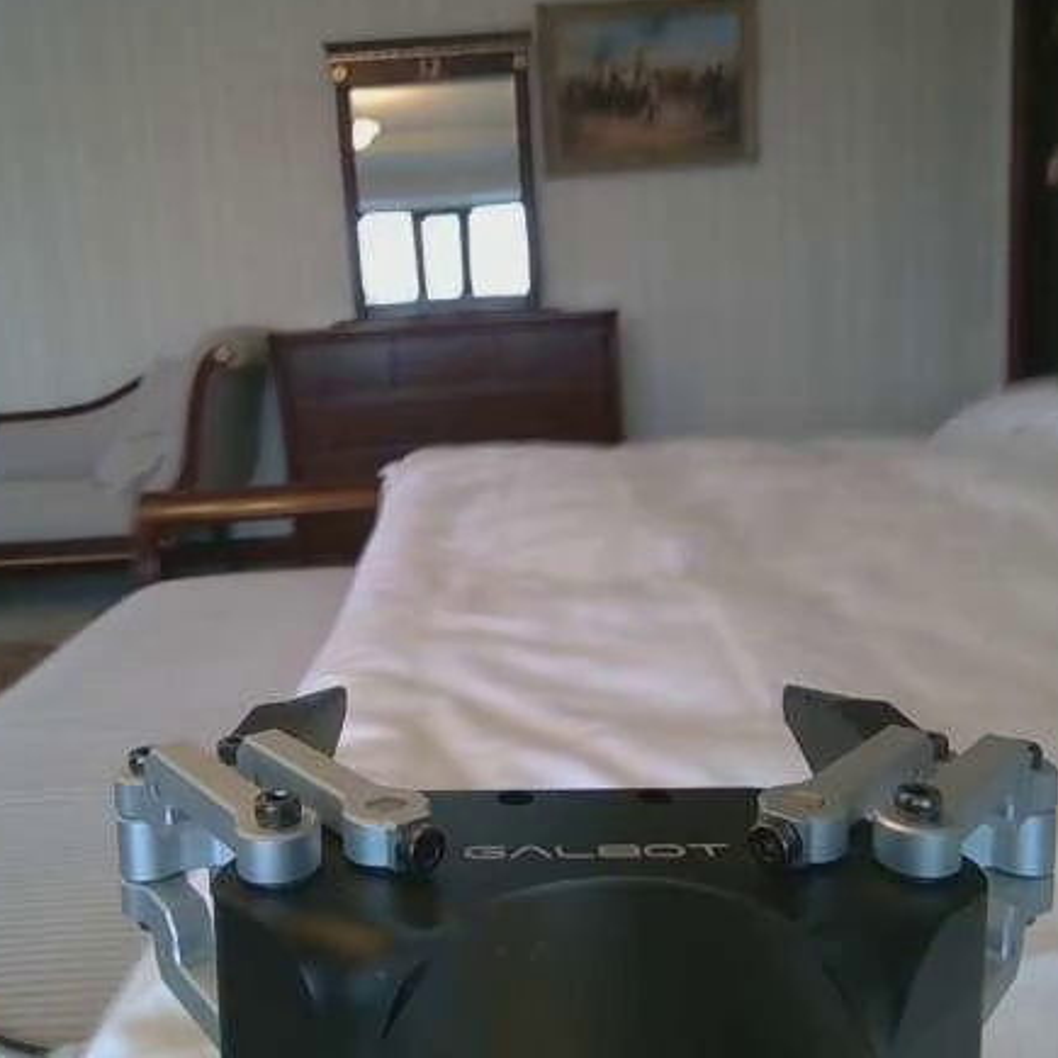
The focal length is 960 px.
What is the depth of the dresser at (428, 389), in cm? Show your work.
Actual span ≈ 112.0 cm
Endpoints: (281, 412), (615, 362)
Apparent span = √((615 − 281)² + (412 − 362)²) = 338 px
Distance = focal length × actual span / apparent span = 960 × 112.0 / 338 = 318.1 cm
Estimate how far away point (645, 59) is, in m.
3.483
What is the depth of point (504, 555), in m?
0.971
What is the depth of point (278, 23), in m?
3.434
